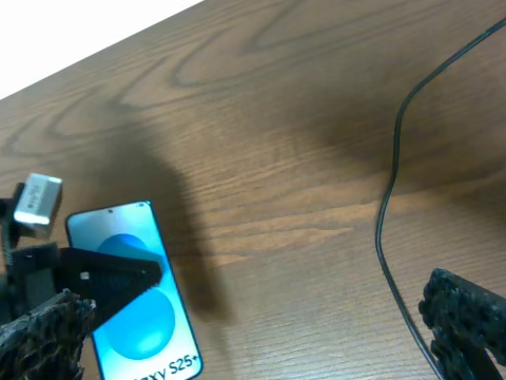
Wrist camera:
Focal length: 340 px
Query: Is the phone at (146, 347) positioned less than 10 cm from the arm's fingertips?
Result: Nope.
